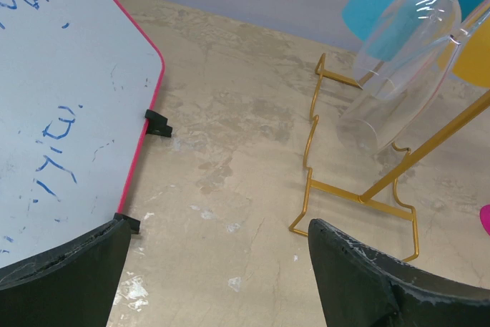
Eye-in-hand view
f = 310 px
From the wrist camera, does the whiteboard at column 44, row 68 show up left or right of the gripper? Left.
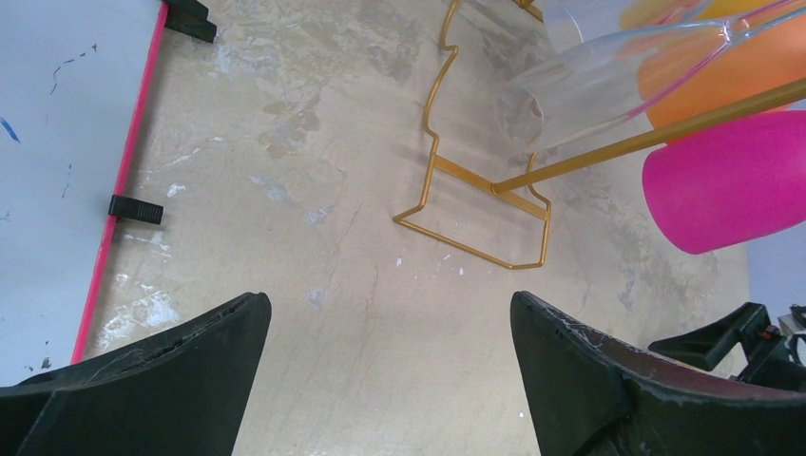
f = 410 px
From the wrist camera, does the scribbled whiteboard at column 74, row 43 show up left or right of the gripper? Left.
